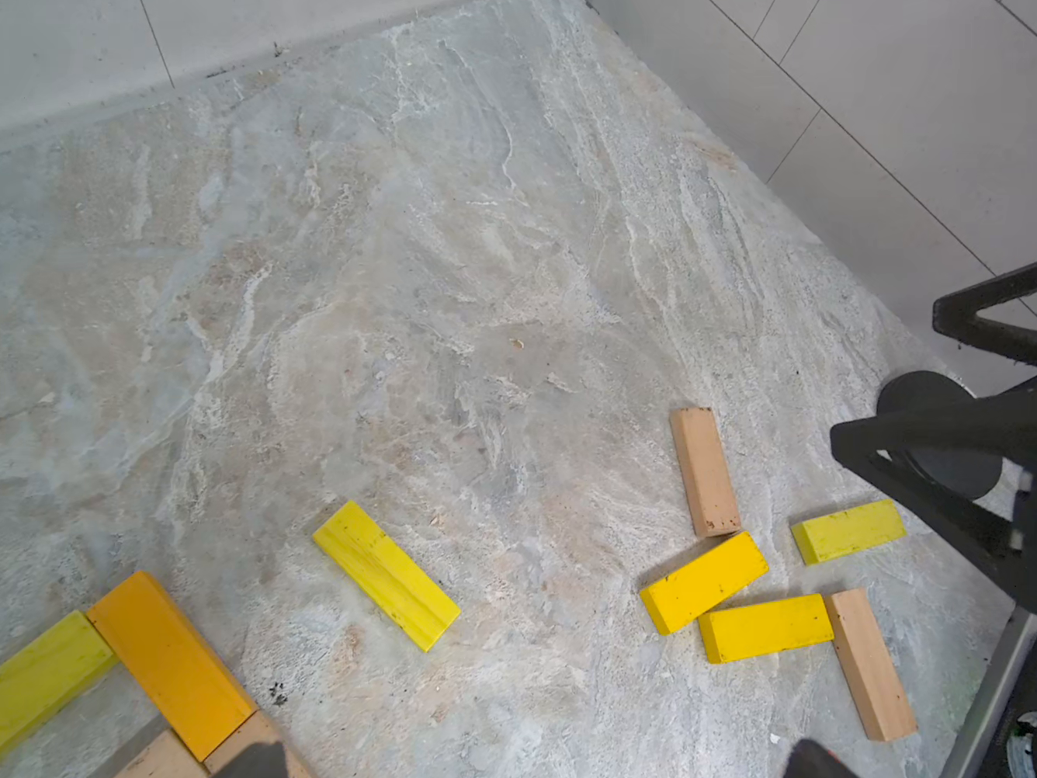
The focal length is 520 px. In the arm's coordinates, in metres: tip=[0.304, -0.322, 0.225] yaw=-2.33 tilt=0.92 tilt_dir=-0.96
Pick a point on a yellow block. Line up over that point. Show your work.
Yellow block: at (371, 558)
Where the gripper would land: (437, 732)
Gap right in the image: about -0.044 m
Gap up in the image: about 0.082 m
Image right, in the arm's axes = (cos(yaw), sin(yaw)) = (cos(-2.33), sin(-2.33)) = (-0.688, -0.725)
Image up, in the arm's axes = (-sin(yaw), cos(yaw)) = (0.725, -0.688)
Move = gap right * image right + gap up * image up = -0.044 * (-0.688, -0.725) + 0.082 * (0.725, -0.688) = (0.090, -0.025) m
New position = tip + move = (0.304, -0.322) + (0.090, -0.025) = (0.394, -0.347) m
Length of the move = sqrt(0.090^2 + (-0.025)^2) = 0.093 m
Already lined up (within 0.02 m)? 0.093 >= 0.02, so no
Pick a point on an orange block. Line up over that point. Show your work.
Orange block: at (138, 619)
Where the gripper would land: (437, 732)
Gap right in the image: about -0.149 m
Gap up in the image: about 0.048 m
Image right, in the arm's axes = (cos(yaw), sin(yaw)) = (cos(-2.33), sin(-2.33)) = (-0.688, -0.725)
Image up, in the arm's axes = (-sin(yaw), cos(yaw)) = (0.725, -0.688)
Move = gap right * image right + gap up * image up = -0.149 * (-0.688, -0.725) + 0.048 * (0.725, -0.688) = (0.137, 0.075) m
New position = tip + move = (0.304, -0.322) + (0.137, 0.075) = (0.441, -0.247) m
Length of the move = sqrt(0.137^2 + 0.075^2) = 0.156 m
Already lined up (within 0.02 m)? 0.156 >= 0.02, so no
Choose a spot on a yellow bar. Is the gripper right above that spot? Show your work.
Yellow bar: at (728, 567)
Where the gripper would land: (437, 732)
Gap right in the image: about 0.185 m
Gap up in the image: about 0.090 m
Image right, in the arm's axes = (cos(yaw), sin(yaw)) = (cos(-2.33), sin(-2.33)) = (-0.688, -0.725)
Image up, in the arm's axes = (-sin(yaw), cos(yaw)) = (0.725, -0.688)
Move = gap right * image right + gap up * image up = 0.185 * (-0.688, -0.725) + 0.090 * (0.725, -0.688) = (-0.062, -0.196) m
New position = tip + move = (0.304, -0.322) + (-0.062, -0.196) = (0.242, -0.518) m
Length of the move = sqrt((-0.062)^2 + (-0.196)^2) = 0.206 m
Lined up (within 0.02 m)? 0.206 >= 0.02, so no
